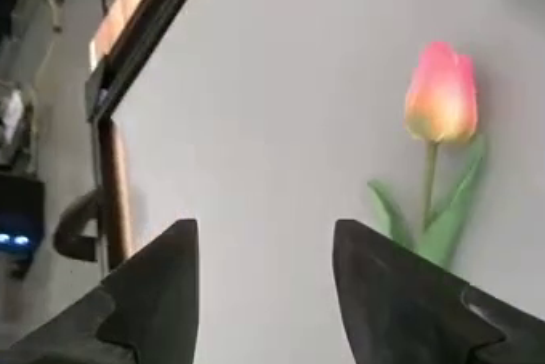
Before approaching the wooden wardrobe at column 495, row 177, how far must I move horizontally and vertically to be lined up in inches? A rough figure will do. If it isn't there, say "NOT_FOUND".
NOT_FOUND
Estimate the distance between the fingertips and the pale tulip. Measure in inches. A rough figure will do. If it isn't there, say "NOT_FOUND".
6 in.
